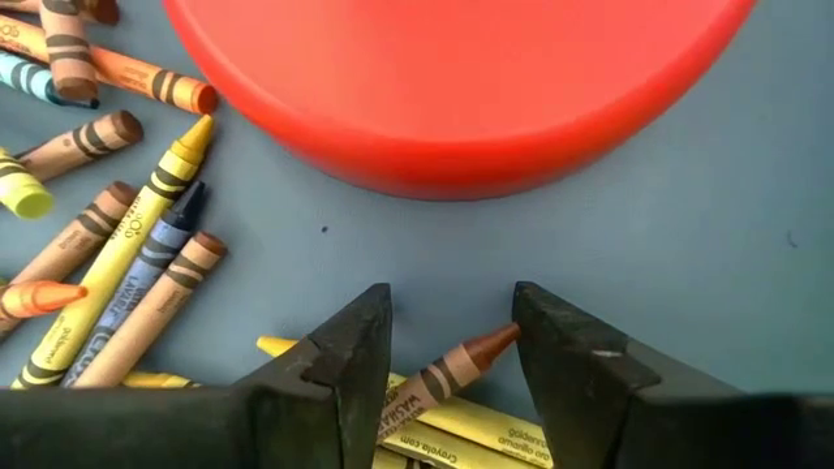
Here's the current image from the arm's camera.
Next target the orange crayon at pixel (30, 298): what gripper-frame move gets the fingertips there? Answer in a sentence.
To land the fingertips on the orange crayon at pixel (30, 298), translate the gripper 10.3 centimeters left, 0.6 centimeters up and 0.8 centimeters back.
how far left right up down to get on the brown crayon at pixel (464, 364)
Answer in a sentence.
Lining up the fingers on the brown crayon at pixel (464, 364) means moving them 0.1 centimeters right and 1.0 centimeters down.
To line the hand up with the brown-wrapped crayon at pixel (111, 365), how far left or right, and how far up or down? Answer in a sentence.
The sideways and vertical offset from the gripper's axis to the brown-wrapped crayon at pixel (111, 365) is 8.8 centimeters left and 1.2 centimeters down.
Checking: how far is the brown-wrapped crayon at pixel (111, 365) from my camera right now? Answer in a sentence.
The scene depth at the brown-wrapped crayon at pixel (111, 365) is 10.5 centimeters.
